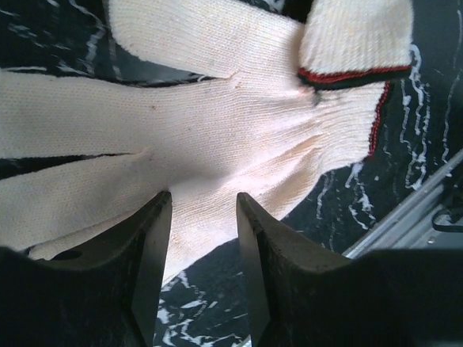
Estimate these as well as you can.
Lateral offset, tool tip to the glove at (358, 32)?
Right: 0.072 metres.

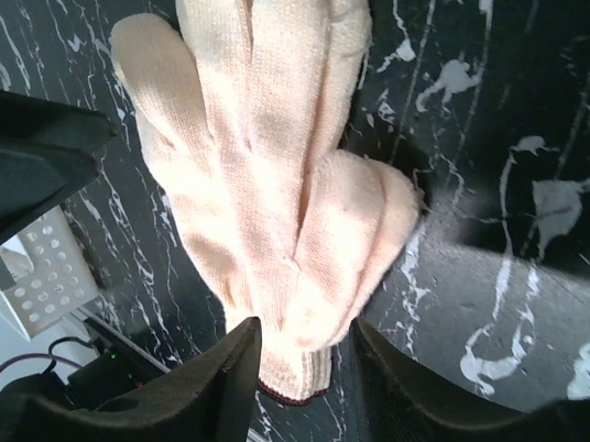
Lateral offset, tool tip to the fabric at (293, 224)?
Left: 0.006 metres.

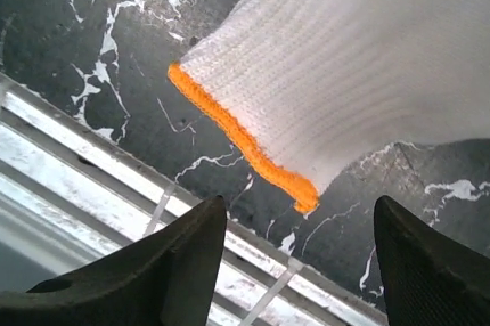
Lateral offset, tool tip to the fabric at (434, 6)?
Right: 0.045 metres.

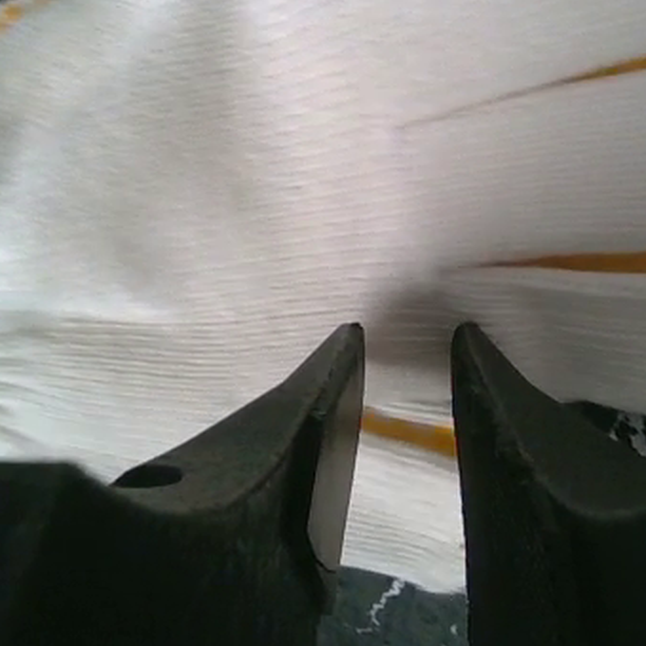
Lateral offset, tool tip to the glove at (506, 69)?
Right: 0.018 metres.

